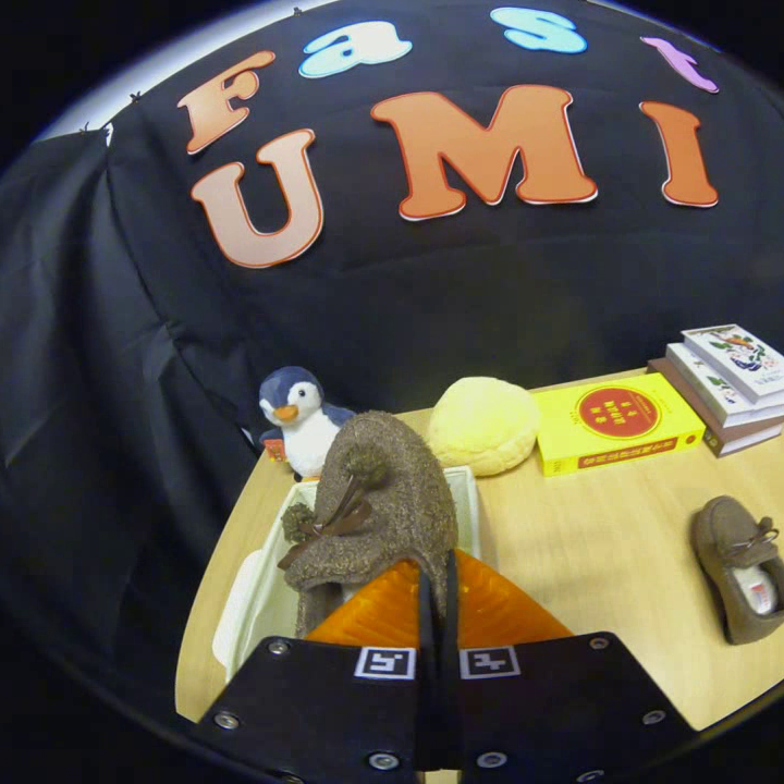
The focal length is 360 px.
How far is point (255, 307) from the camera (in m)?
0.696
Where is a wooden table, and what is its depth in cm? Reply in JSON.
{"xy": [604, 555], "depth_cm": 35.7}
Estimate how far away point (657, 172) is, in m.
0.437
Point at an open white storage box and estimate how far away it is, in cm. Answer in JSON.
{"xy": [255, 593], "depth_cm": 22.3}
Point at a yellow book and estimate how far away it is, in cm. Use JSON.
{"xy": [617, 423], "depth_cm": 49.6}
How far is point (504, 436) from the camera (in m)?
0.464
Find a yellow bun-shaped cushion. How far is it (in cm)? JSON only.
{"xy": [481, 426], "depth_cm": 46.4}
